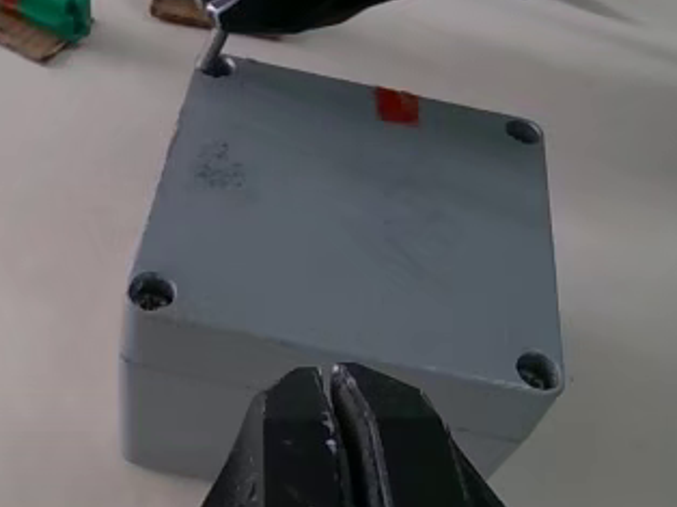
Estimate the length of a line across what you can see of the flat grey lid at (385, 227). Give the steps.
Actual span ≈ 7.5 cm
Edge pixels: (159, 184), (553, 259)
Span in the image = sqrt((553 - 159)^2 + (259 - 184)^2) = 401 px
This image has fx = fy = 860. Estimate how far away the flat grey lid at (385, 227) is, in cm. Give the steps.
Depth = focal length * actual span / span in the image = 860 * 7.5 / 401 = 16.1 cm
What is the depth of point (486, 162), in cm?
17.3
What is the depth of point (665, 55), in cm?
30.9
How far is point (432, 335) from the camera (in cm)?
14.6
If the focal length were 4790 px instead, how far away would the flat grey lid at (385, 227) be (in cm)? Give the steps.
Depth = focal length * actual span / span in the image = 4790 * 7.5 / 401 = 89.6 cm
